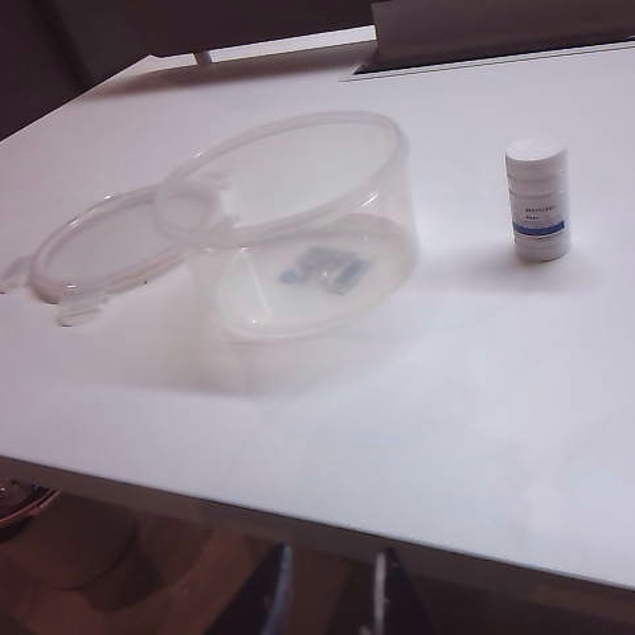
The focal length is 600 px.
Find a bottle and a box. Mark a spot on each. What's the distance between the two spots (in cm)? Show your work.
Bottle: at (537, 201), depth ≈ 32.6 cm
Box: at (302, 225), depth ≈ 30.3 cm
Gap in the image plane ≈ 12.5 cm
Depth gap = 32.6 − 30.3 = 2.3 cm
Distance = √(gap in the image plane² + depth gap²) = √(12.5² + 2.3²) = 12.7 cm
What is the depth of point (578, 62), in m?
0.586
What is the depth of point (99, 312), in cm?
41.8
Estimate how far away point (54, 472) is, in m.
0.310
